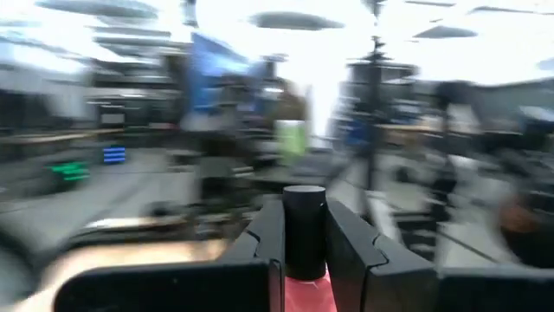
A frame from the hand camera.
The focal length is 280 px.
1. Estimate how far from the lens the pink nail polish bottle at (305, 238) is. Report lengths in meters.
Approximately 0.092 m.
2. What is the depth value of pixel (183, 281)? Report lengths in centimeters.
The depth is 3.6 cm.
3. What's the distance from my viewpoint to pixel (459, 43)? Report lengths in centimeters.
It's about 284.3 cm away.
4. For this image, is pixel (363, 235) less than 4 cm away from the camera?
No
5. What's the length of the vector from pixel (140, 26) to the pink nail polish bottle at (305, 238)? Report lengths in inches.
My estimate is 190.7 in.
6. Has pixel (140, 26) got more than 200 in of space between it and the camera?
No
